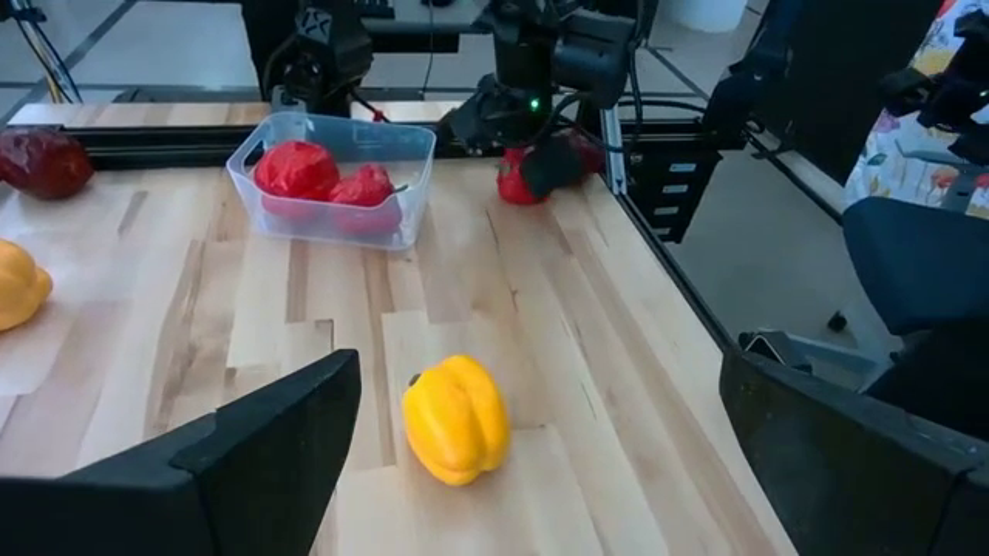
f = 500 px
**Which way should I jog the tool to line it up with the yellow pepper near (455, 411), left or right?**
left

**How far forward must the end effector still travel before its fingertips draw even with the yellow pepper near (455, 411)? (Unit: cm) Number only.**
18.9

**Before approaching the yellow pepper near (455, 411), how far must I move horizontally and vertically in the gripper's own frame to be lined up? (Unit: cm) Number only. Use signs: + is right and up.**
-4.0, -14.0

